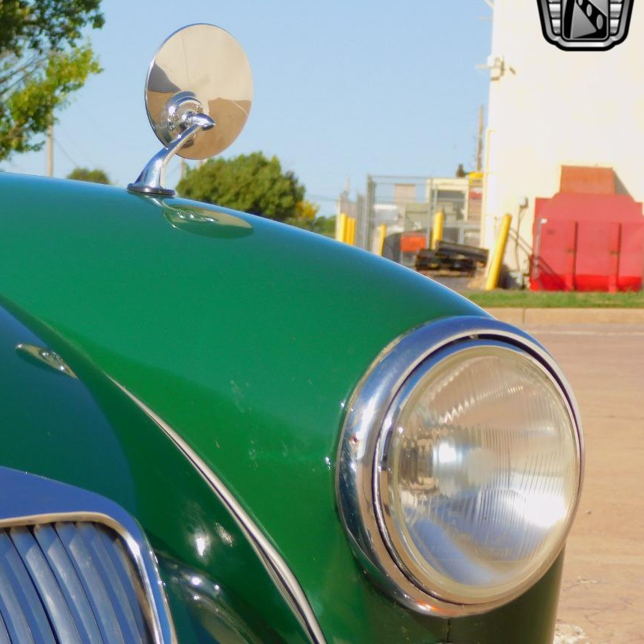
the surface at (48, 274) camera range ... 1.26 m.
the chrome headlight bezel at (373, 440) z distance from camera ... 1.20 m.
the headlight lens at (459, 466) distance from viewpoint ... 1.21 m.
